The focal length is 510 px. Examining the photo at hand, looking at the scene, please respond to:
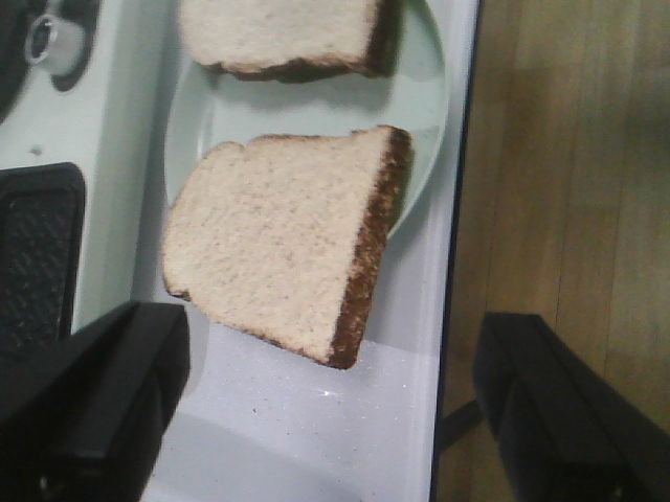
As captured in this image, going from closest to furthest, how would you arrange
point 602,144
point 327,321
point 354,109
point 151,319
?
point 151,319
point 327,321
point 354,109
point 602,144

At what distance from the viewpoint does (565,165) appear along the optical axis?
3.134 ft

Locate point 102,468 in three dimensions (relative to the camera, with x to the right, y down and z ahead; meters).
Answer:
(-0.031, 0.031, 0.068)

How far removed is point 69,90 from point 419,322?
0.849 feet

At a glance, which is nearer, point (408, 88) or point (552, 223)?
point (408, 88)

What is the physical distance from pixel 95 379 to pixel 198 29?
0.254 meters

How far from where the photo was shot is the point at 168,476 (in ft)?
1.049

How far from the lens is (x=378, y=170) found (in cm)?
22.4

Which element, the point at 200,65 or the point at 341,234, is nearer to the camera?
the point at 341,234

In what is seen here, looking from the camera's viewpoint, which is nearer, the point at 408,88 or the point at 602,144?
the point at 408,88

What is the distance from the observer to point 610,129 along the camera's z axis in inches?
36.27

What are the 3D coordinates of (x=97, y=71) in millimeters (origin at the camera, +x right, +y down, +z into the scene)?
(-143, -94, 312)

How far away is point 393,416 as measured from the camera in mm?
241

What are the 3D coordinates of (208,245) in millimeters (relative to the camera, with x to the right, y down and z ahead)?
(-68, 9, 274)

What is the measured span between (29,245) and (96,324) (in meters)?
0.283

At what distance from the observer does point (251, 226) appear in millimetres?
259

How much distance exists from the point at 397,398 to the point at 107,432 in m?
0.186

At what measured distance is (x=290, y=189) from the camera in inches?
9.88

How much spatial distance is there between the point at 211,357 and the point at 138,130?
149 millimetres

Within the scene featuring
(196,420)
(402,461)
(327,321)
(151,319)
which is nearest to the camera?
(151,319)

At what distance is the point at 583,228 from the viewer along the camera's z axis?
3.035ft

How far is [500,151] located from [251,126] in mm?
819

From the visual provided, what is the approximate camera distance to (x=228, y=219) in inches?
10.70
